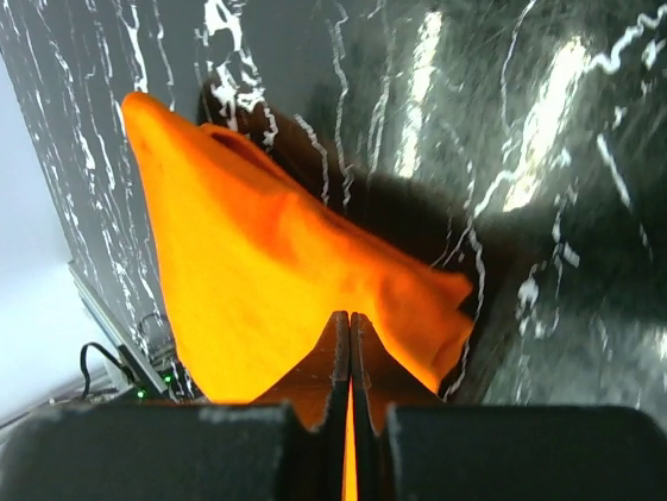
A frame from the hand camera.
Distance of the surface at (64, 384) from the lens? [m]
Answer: 0.951
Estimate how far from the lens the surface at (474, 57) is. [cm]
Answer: 12.4
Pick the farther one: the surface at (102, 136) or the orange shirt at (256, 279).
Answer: surface at (102, 136)
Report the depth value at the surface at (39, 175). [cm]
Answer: 70.5
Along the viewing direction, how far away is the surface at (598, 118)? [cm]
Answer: 10.6
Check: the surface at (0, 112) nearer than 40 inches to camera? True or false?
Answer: True
